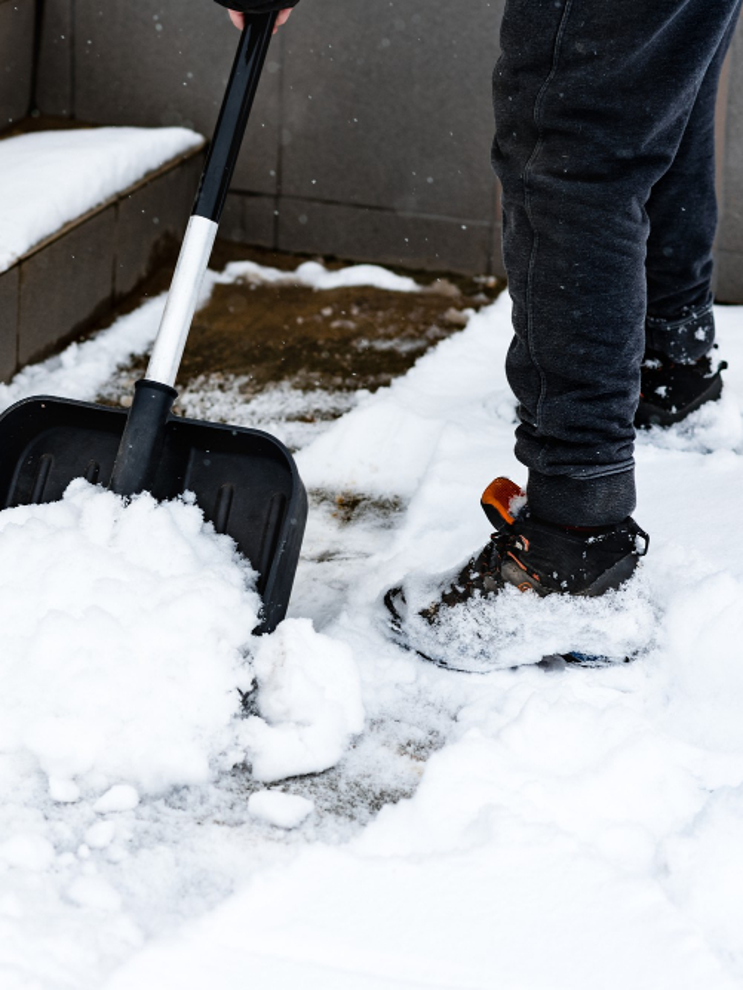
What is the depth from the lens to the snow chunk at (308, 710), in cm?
361.2
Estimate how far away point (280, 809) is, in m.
3.509
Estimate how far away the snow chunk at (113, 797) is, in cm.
350.0
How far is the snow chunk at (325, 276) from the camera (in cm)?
507.0
